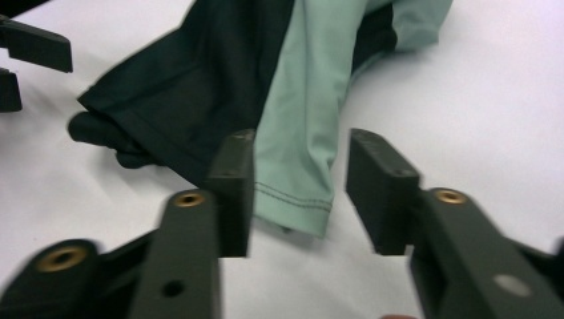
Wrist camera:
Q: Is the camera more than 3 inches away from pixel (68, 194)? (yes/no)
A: Yes.
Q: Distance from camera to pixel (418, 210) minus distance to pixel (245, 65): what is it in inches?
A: -3.6 inches.
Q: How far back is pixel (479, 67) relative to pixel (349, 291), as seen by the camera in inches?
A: 2.6 inches.
